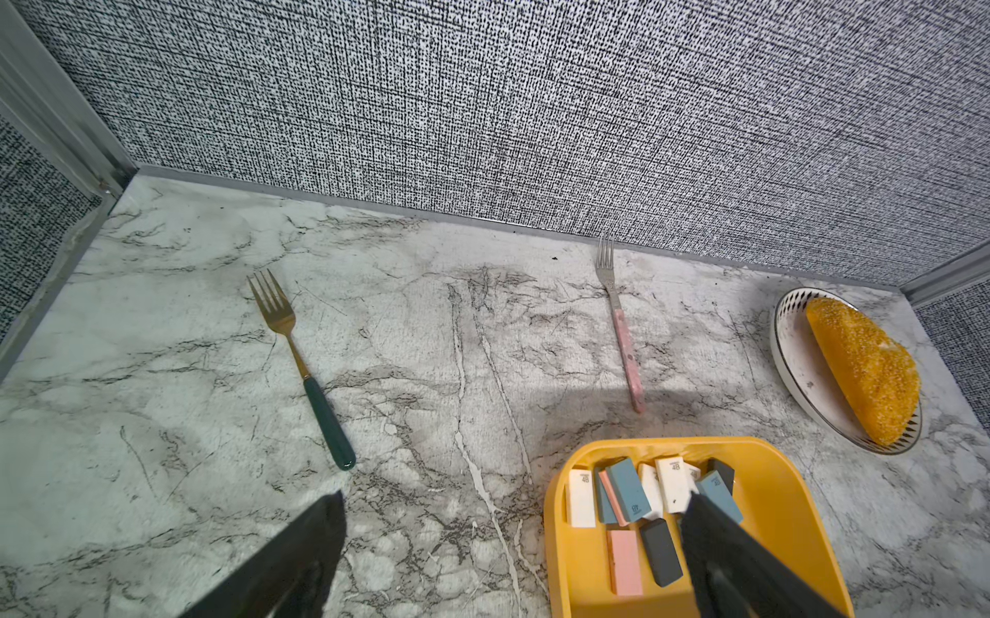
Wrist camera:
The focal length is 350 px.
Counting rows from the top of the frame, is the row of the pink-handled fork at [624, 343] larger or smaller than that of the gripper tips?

smaller

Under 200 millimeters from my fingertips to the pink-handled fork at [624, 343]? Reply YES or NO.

NO

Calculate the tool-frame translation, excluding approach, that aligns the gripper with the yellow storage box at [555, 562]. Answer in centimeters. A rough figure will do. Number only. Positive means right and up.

(+4, -18)

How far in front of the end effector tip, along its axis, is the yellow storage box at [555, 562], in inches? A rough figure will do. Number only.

3

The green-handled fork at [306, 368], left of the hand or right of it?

left

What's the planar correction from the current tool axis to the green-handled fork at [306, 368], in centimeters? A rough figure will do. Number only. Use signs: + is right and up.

(-18, -9)

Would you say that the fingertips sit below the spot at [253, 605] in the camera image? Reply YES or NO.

NO

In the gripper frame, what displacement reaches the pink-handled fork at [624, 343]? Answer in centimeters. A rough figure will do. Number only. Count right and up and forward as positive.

(+14, -12, +28)

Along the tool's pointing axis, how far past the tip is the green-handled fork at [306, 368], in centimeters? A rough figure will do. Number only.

19

